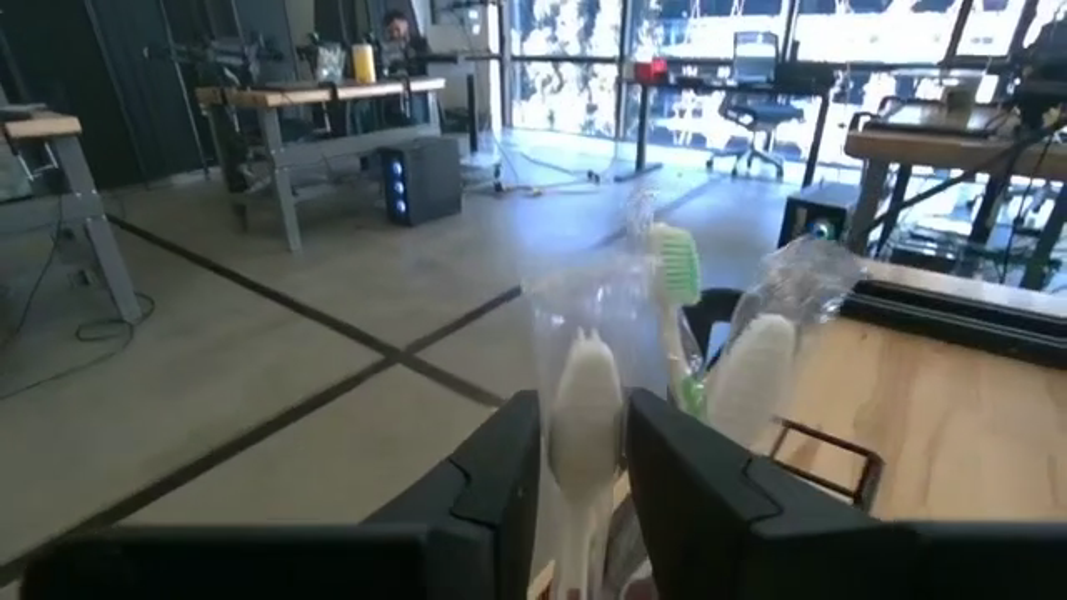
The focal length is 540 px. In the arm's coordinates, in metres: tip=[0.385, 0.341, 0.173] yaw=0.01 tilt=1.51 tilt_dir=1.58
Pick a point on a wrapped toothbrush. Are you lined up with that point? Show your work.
Wrapped toothbrush: at (584, 399)
Spot straight below the gripper: below the picture
Offset right in the picture ~ -0.001 m
Offset up in the picture ~ -0.010 m (as if seen from straight overhead; perspective puts the point's pixel above the landing spot)
Picture right, in the arm's axes = (cos(yaw), sin(yaw)) = (cos(0.01), sin(0.01)) = (1.000, 0.010)
Picture up, in the arm's axes = (-sin(yaw), cos(yaw)) = (-0.010, 1.000)
Move = offset right * picture right + offset up * picture up = -0.001 * (1.000, 0.010) + (-0.010) * (-0.010, 1.000) = (-0.001, -0.010) m
Goal = tip + move = (0.385, 0.341) + (-0.001, -0.010) = (0.384, 0.331) m
Distance to move = sqrt((-0.001)**2 + (-0.010)**2) = 0.010 m
Lined up (within 0.02 m)? 0.010 < 0.02, so yes
